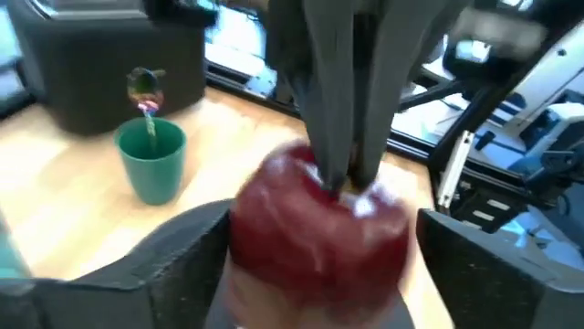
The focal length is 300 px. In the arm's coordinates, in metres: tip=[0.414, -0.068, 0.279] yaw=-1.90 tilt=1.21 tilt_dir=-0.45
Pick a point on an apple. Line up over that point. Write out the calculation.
Apple: at (318, 224)
Going straight down, the gripper lands at: (322, 219)
Offset right in the image ≈ -0.006 m
Offset up in the image ≈ -0.013 m
Image right, in the arm's axes = (cos(yaw), sin(yaw)) = (cos(-1.90), sin(-1.90)) = (-0.323, -0.946)
Image up, in the arm's axes = (-sin(yaw), cos(yaw)) = (0.946, -0.323)
Move = offset right × image right + offset up × image up = -0.006 × (-0.323, -0.946) + (-0.013) × (0.946, -0.323) = (-0.010, 0.010) m
New position = tip + move = (0.414, -0.068) + (-0.010, 0.010) = (0.404, -0.058) m
Length of the move = √((-0.010)² + 0.010²) = 0.014 m
Lined up before the move (within 0.02 m)? 0.014 < 0.02, so yes
